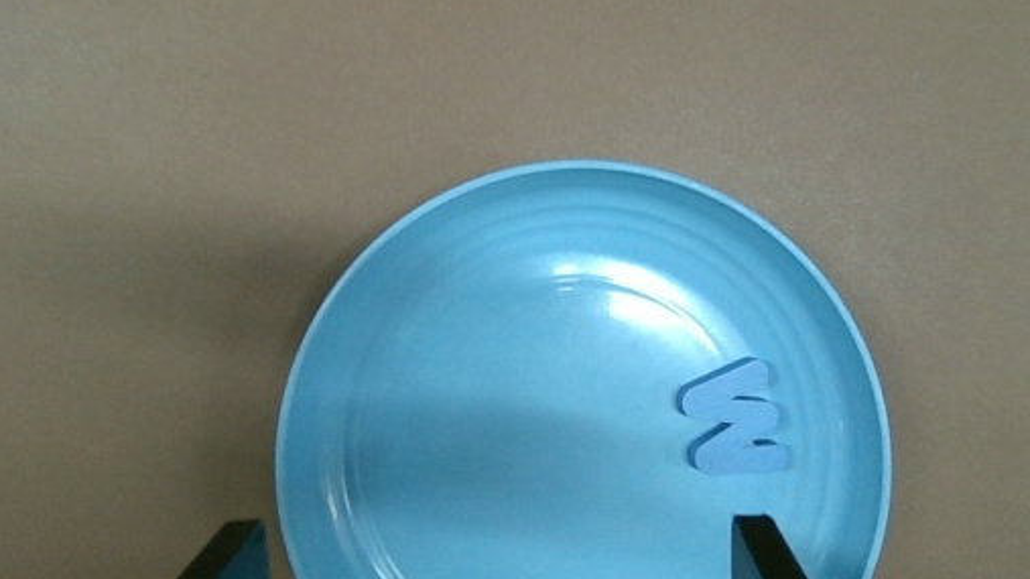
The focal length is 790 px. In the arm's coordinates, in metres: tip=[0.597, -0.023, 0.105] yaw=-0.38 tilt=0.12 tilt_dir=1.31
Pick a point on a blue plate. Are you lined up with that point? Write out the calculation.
Blue plate: pixel (508, 401)
Going straight down, the gripper lands at: (523, 417)
Offset right in the image ≈ -0.004 m
Offset up in the image ≈ 0.006 m
Image right, in the arm's axes = (cos(yaw), sin(yaw)) = (cos(-0.38), sin(-0.38)) = (0.929, -0.371)
Image up, in the arm's axes = (-sin(yaw), cos(yaw)) = (0.371, 0.929)
Move = offset right · image right + offset up · image up = -0.004 · (0.929, -0.371) + 0.006 · (0.371, 0.929) = (-0.001, 0.007) m
Target = tip + move = (0.597, -0.023) + (-0.001, 0.007) = (0.596, -0.016) m
Length of the move = √((-0.001)² + 0.007²) = 0.007 m
Lined up (within 0.02 m)? 0.007 < 0.02, so yes
